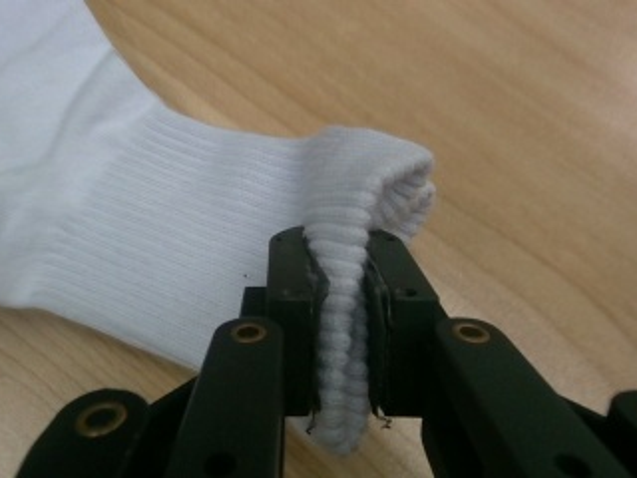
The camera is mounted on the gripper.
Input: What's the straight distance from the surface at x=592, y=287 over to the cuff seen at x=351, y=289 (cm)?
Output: approximately 8.3 cm
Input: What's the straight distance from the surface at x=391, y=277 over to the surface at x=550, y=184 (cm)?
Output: approximately 9.0 cm
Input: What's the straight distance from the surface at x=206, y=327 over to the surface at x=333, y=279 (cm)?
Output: approximately 3.4 cm
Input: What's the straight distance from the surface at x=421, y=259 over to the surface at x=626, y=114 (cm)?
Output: approximately 9.2 cm
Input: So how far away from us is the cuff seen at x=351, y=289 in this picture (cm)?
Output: approximately 8.9 cm
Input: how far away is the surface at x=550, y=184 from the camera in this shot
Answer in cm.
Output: approximately 14.3 cm
